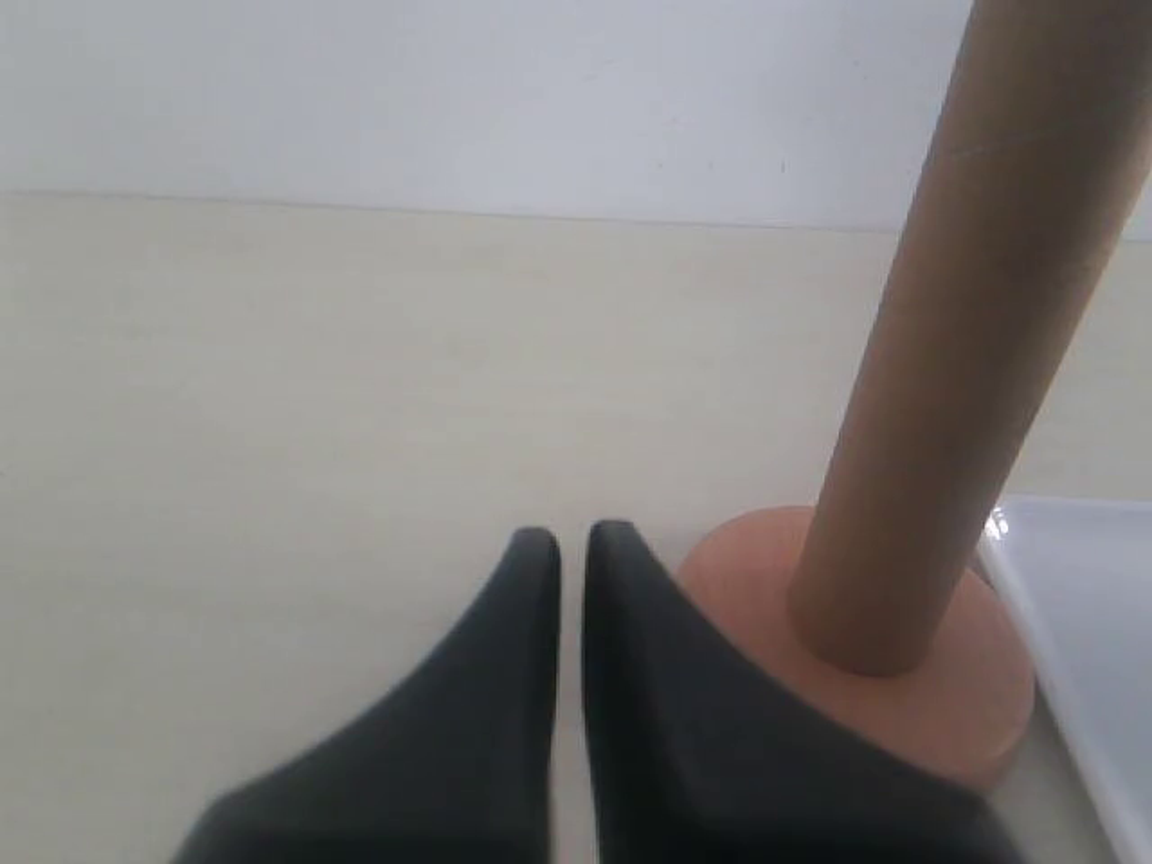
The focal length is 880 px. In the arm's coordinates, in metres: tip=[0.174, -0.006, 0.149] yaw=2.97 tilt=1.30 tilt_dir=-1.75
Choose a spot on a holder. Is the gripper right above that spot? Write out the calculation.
Holder: at (747, 560)
Going straight down, the gripper lands: below the image
Gap right in the image: about 0.074 m
Gap up in the image: about 0.160 m
Image right, in the arm's axes = (cos(yaw), sin(yaw)) = (cos(2.97), sin(2.97)) = (-0.985, 0.171)
Image up, in the arm's axes = (-sin(yaw), cos(yaw)) = (-0.171, -0.985)
Move = gap right * image right + gap up * image up = 0.074 * (-0.985, 0.171) + 0.160 * (-0.171, -0.985) = (-0.100, -0.145) m
New position = tip + move = (0.174, -0.006) + (-0.100, -0.145) = (0.074, -0.151) m
Distance to move = sqrt((-0.100)^2 + (-0.145)^2) = 0.176 m
Lined up (within 0.02 m)? 0.176 >= 0.02, so no
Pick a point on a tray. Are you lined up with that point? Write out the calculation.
Tray: at (1089, 614)
Going straight down, the gripper lands: below the image
Gap right in the image: about 0.211 m
Gap up in the image: about 0.156 m
Image right, in the arm's axes = (cos(yaw), sin(yaw)) = (cos(2.97), sin(2.97)) = (-0.985, 0.171)
Image up, in the arm's axes = (-sin(yaw), cos(yaw)) = (-0.171, -0.985)
Move = gap right * image right + gap up * image up = 0.211 * (-0.985, 0.171) + 0.156 * (-0.171, -0.985) = (-0.235, -0.118) m
New position = tip + move = (0.174, -0.006) + (-0.235, -0.118) = (-0.061, -0.124) m
Distance to move = sqrt((-0.235)^2 + (-0.118)^2) = 0.263 m
Lined up (within 0.02 m)? 0.263 >= 0.02, so no
